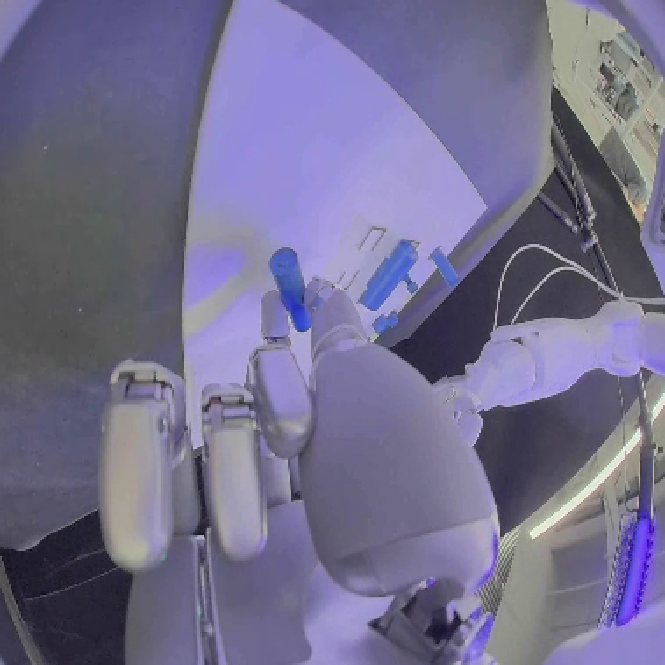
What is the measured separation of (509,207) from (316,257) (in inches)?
20.03

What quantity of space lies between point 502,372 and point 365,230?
0.305m

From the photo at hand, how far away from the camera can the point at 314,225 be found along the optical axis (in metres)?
0.143

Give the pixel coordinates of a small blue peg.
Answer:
[288,281]

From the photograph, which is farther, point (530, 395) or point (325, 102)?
point (530, 395)

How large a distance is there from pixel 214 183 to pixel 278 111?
0.116ft

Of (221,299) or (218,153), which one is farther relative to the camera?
(221,299)

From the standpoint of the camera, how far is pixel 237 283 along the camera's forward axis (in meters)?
0.139

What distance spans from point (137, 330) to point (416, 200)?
221 millimetres

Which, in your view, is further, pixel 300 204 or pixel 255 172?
pixel 300 204

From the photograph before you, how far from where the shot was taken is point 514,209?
46.2cm

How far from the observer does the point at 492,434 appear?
0.852m

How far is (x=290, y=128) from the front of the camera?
8.9 cm

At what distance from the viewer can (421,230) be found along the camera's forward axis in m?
0.235

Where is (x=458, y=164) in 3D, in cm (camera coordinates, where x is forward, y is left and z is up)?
(18.3, -11.6, 12.7)

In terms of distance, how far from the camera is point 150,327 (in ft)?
0.378

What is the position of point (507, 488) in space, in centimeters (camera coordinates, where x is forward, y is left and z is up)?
(80.5, -80.7, -55.1)

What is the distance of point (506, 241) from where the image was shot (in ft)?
2.033
